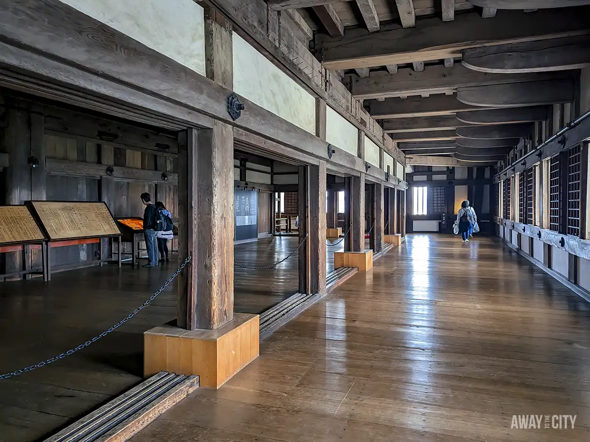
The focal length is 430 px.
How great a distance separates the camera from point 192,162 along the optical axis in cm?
281

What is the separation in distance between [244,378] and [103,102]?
1.88 meters

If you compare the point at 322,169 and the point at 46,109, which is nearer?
the point at 322,169

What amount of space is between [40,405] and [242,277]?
435cm

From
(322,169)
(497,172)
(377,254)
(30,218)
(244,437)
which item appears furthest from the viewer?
(497,172)

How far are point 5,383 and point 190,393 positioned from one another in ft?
4.04

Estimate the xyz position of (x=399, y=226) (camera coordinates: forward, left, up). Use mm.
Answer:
(14969, -3690, -199)

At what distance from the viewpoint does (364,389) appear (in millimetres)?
2646

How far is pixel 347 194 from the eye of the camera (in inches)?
298

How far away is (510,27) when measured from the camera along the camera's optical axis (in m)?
4.14

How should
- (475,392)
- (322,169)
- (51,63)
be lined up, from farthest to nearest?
(322,169) → (475,392) → (51,63)

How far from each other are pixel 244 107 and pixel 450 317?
2.96m

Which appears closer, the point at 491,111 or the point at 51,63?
the point at 51,63

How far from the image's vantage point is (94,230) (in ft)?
23.8

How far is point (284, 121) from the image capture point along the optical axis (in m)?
4.04

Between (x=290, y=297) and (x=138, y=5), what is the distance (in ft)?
11.5

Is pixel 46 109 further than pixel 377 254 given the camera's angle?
No

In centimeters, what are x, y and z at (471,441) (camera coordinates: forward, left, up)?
(204, -84, -106)

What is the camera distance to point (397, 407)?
240cm

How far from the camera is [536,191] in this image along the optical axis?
26.4 ft

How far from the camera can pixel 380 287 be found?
6.02 m

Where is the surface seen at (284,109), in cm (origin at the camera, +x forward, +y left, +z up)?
(415, 10, 109)

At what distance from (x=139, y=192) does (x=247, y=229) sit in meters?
4.92
